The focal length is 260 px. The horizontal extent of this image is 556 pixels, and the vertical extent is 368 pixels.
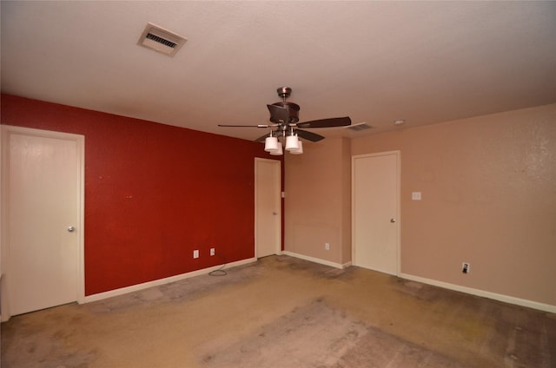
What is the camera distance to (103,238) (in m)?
3.37

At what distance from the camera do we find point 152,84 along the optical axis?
8.27 feet

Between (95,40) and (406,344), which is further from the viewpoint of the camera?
(406,344)

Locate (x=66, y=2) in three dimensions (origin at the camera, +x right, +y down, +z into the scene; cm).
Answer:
(-118, -101, 142)

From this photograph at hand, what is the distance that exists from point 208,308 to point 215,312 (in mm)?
130

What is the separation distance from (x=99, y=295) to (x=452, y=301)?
457cm

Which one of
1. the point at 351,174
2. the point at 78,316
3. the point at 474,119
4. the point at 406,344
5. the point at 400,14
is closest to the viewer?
the point at 400,14

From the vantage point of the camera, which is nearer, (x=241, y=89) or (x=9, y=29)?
(x=9, y=29)

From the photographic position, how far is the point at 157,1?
1412 millimetres

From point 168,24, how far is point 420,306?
12.7ft

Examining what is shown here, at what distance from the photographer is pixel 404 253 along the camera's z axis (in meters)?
4.23

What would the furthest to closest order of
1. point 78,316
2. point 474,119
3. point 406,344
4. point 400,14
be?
point 474,119 → point 78,316 → point 406,344 → point 400,14

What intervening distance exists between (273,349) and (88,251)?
2.63 metres

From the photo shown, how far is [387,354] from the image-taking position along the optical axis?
225 cm

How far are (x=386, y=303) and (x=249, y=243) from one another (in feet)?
8.82

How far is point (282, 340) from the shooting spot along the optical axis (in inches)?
96.8

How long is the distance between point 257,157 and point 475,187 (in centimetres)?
365

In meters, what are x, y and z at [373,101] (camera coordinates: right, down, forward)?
(1.11, -0.95, 2.94)

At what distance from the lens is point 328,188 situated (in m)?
4.95

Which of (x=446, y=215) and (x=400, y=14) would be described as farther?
(x=446, y=215)

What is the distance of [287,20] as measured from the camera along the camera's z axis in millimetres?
1561

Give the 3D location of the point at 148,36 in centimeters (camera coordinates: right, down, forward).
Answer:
(-88, -100, 173)

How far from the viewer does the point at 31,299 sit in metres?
2.98
